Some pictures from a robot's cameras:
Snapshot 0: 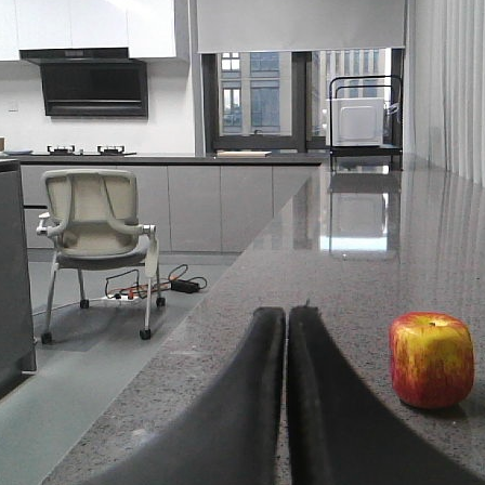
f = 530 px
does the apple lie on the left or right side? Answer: Right.
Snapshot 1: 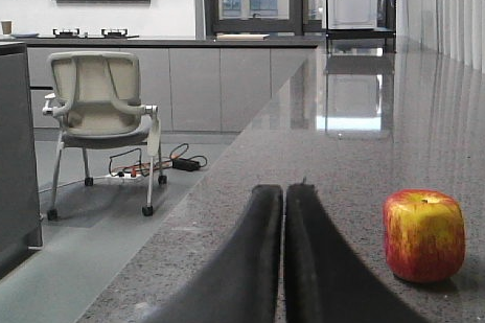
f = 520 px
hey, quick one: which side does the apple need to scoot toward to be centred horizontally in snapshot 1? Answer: Left.
